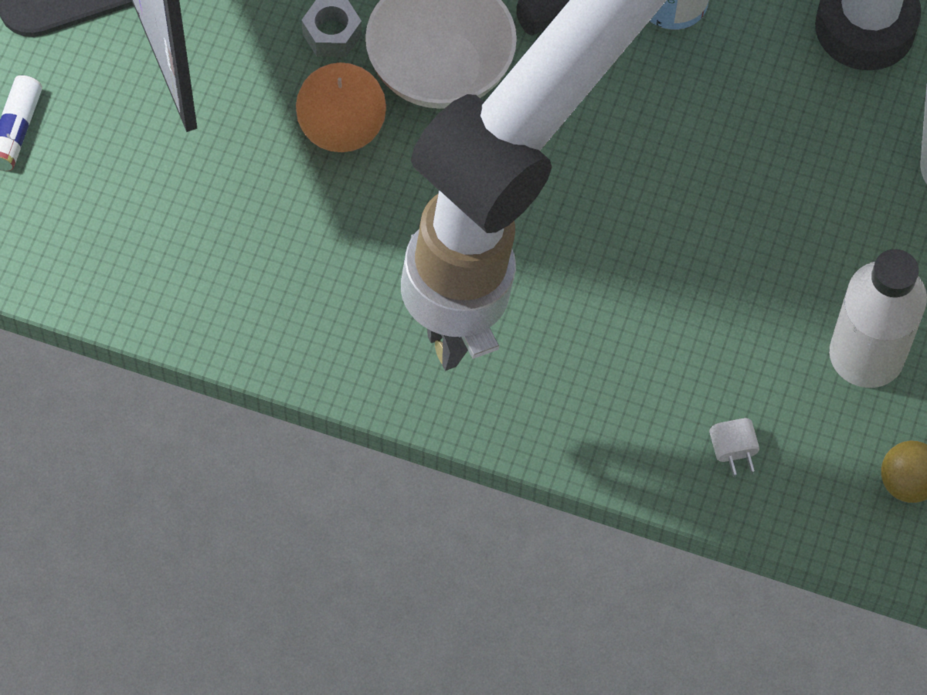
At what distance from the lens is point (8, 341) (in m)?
2.88

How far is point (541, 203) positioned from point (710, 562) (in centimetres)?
84.9

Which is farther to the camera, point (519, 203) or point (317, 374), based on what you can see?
point (317, 374)

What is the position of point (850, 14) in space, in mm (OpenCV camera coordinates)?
(285, -245, 2050)

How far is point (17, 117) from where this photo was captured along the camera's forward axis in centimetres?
202.7

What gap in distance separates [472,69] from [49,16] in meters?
0.32

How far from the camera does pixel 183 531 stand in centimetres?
279.5

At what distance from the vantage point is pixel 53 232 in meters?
2.01

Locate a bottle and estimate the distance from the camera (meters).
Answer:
[878, 320], 1.881 meters

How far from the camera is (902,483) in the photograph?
74.80 inches

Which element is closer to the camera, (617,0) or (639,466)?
(617,0)

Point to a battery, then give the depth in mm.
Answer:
(17, 118), 2027 mm

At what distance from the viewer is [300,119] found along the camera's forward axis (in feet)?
6.61

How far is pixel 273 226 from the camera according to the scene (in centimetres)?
201.5

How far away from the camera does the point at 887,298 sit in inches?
73.59

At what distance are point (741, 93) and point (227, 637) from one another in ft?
3.08

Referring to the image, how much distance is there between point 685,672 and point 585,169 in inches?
33.15

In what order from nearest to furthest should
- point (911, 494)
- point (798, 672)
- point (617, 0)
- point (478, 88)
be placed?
point (617, 0) → point (911, 494) → point (478, 88) → point (798, 672)

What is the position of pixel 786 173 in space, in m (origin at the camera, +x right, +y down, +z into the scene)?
(0.237, -0.128, 2.041)
